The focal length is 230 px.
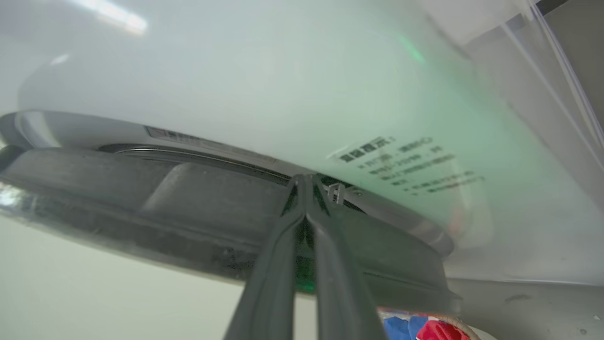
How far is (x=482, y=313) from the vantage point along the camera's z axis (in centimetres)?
41.6

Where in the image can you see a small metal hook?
(335, 191)

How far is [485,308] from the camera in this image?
416mm
